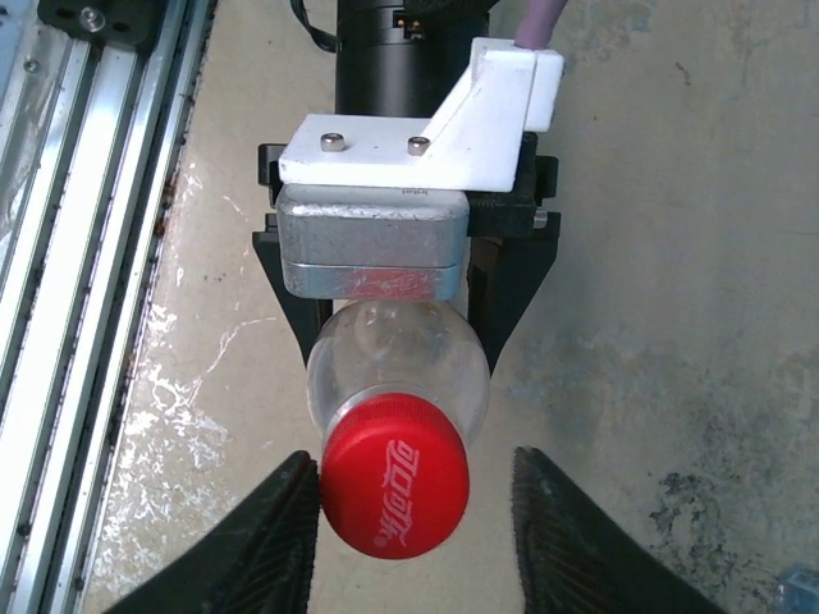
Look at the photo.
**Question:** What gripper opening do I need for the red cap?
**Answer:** approx. 28 mm

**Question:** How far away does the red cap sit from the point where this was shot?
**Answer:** approx. 93 mm

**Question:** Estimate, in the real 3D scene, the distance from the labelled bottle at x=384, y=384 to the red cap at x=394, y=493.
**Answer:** approx. 23 mm

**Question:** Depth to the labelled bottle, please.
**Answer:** approx. 107 mm

